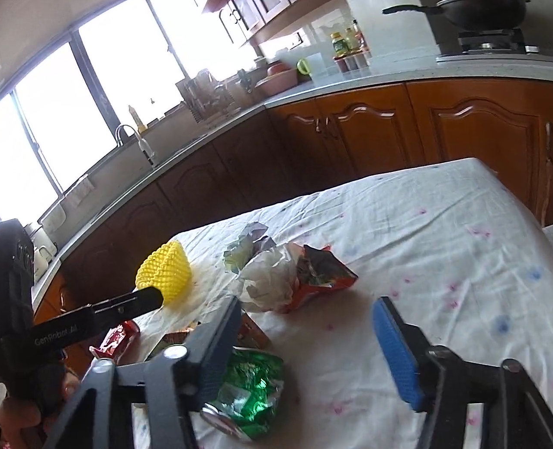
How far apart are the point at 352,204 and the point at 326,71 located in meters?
1.352

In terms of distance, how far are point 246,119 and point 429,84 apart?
3.303ft

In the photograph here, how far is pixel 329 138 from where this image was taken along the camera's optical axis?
110.3cm

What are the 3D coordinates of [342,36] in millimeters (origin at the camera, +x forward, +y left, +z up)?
(1187, -339, 1061)

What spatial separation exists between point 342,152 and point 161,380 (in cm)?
113.1

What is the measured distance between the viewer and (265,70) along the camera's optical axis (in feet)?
5.762

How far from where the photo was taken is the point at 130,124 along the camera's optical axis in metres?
1.527

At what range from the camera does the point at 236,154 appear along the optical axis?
1.390 meters

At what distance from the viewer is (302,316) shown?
255 millimetres

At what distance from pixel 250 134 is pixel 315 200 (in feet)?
3.561

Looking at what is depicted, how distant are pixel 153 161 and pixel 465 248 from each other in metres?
1.672

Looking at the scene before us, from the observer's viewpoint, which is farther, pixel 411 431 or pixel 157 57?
pixel 157 57

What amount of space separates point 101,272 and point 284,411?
1380mm

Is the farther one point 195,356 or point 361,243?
point 361,243

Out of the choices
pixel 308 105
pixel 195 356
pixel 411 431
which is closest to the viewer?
pixel 195 356

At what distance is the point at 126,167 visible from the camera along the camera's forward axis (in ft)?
4.983

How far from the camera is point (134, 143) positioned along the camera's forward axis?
1.508m

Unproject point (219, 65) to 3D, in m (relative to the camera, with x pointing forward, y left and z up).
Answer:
(1.746, 0.463, 1.207)

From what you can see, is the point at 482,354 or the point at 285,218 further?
the point at 285,218

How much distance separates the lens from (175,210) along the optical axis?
1.303 m

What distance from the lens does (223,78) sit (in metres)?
1.679

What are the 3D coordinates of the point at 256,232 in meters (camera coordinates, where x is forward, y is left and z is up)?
(0.327, 0.025, -0.009)

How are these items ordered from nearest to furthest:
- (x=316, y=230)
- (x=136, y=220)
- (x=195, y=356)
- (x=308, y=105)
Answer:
(x=195, y=356) < (x=316, y=230) < (x=308, y=105) < (x=136, y=220)
